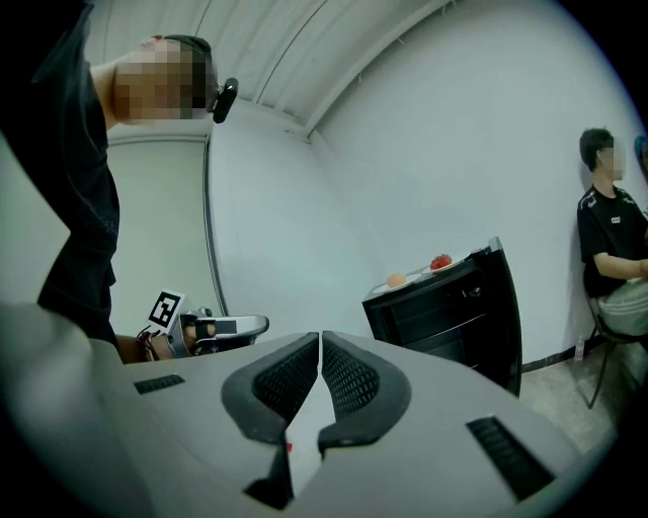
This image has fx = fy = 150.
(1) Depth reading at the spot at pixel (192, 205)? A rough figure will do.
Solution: Estimated at 720 mm.
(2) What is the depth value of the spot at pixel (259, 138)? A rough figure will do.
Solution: Depth: 1065 mm.
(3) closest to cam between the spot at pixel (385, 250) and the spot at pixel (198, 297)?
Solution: Looks like the spot at pixel (198, 297).
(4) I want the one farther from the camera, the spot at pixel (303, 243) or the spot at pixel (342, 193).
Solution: The spot at pixel (342, 193), by depth.
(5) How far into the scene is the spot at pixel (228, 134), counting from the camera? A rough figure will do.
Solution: Maybe 879 mm.
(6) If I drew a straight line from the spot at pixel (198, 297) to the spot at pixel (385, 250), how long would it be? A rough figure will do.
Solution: Close to 1216 mm.
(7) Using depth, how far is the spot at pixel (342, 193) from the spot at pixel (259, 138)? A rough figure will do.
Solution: Roughly 894 mm in a straight line.
